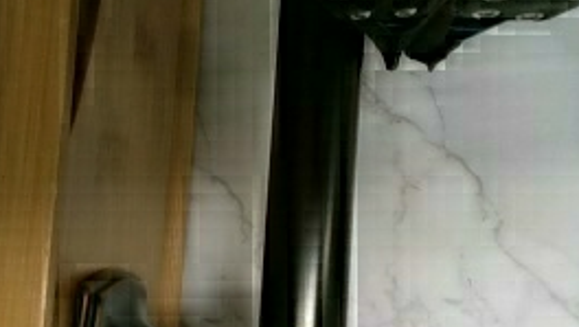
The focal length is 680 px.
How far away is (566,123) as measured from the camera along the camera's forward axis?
0.237m

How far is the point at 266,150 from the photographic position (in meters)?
0.245

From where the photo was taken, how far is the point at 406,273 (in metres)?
0.238

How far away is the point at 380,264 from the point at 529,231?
2.07 inches

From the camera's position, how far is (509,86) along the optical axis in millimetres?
238

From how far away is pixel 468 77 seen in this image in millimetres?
239

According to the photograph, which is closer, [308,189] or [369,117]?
[308,189]

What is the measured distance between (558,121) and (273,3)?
0.109 metres

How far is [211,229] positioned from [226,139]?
33 mm

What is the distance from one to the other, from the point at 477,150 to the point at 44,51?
0.164 meters

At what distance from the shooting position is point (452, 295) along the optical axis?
0.778 feet

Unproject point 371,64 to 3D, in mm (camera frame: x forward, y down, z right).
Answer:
(245, -35, 29)

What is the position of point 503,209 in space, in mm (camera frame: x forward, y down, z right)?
(238, 16, 75)

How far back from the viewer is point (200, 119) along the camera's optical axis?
0.813 ft

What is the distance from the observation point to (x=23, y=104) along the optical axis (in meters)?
0.116

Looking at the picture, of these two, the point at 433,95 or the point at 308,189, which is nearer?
the point at 308,189

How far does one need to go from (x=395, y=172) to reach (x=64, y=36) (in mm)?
148

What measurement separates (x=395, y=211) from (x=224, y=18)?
0.094m

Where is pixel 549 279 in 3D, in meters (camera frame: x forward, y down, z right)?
(0.237, 0.040, 0.090)

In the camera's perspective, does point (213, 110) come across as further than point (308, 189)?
Yes

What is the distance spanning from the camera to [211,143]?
9.71 inches
